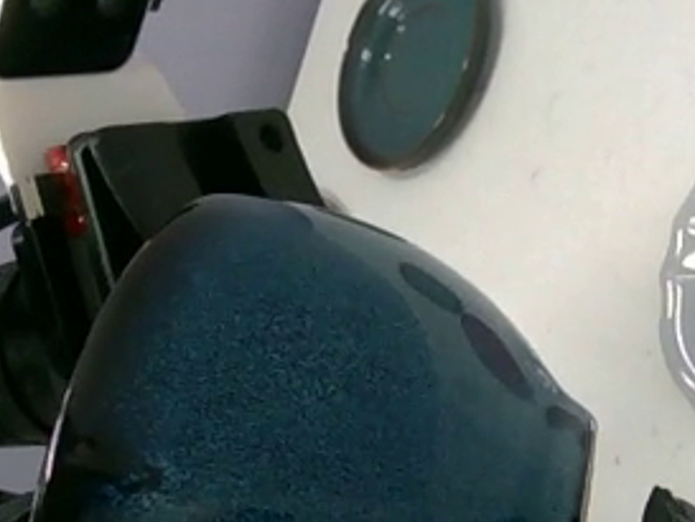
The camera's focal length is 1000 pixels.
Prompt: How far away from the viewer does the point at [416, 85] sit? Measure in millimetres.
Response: 633 mm

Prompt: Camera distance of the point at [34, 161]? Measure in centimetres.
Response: 23.8 cm

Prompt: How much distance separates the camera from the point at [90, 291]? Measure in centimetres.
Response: 23.4 cm

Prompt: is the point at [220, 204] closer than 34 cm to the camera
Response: Yes

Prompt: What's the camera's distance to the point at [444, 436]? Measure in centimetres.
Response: 12.6 cm

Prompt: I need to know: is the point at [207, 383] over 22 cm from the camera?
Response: No

